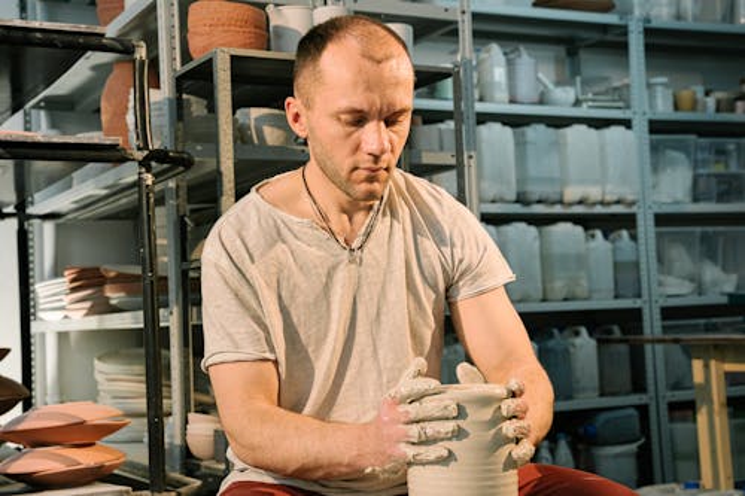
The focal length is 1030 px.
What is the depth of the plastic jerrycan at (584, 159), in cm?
475.0
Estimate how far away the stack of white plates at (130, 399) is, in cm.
356.4
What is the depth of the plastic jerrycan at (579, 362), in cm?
471.1
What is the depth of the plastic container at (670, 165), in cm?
505.9
